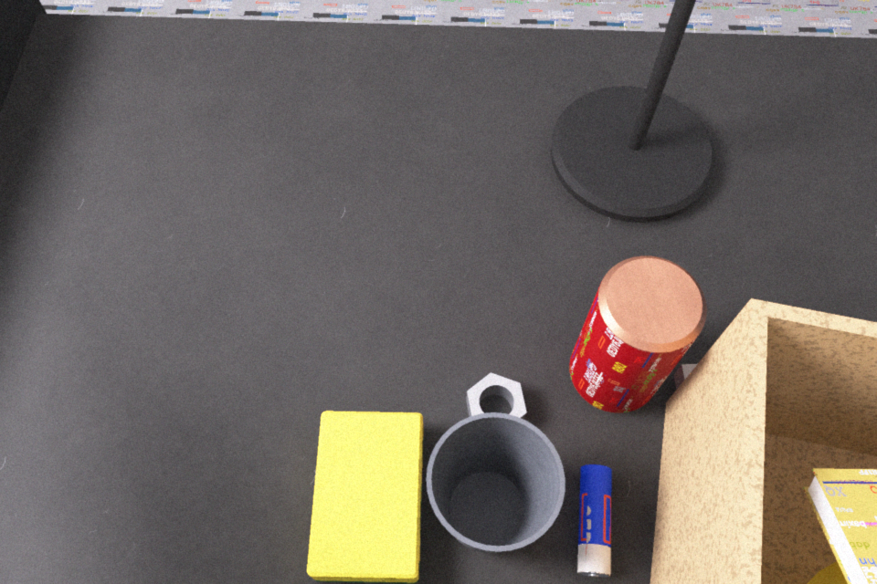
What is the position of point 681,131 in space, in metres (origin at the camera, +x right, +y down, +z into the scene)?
(0.208, -0.137, 0.653)

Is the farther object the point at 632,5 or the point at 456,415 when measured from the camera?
the point at 632,5

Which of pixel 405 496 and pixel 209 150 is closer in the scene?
pixel 405 496

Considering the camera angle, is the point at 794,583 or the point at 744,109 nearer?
the point at 794,583

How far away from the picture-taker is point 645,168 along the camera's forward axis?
0.635 meters

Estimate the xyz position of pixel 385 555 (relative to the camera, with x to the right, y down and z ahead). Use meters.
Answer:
(-0.034, 0.166, 0.480)

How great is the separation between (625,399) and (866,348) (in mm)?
159

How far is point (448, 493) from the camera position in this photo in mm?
510

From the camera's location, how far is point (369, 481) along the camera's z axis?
0.501 meters

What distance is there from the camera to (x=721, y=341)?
45.0cm

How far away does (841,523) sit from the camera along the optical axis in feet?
1.229

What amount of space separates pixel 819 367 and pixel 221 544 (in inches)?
15.55

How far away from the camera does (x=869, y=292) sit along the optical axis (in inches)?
23.74

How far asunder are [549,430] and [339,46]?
1.350 ft

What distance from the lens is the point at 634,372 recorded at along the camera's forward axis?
0.483 metres

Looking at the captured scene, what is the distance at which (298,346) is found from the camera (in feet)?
1.905

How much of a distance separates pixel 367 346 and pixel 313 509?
135 millimetres
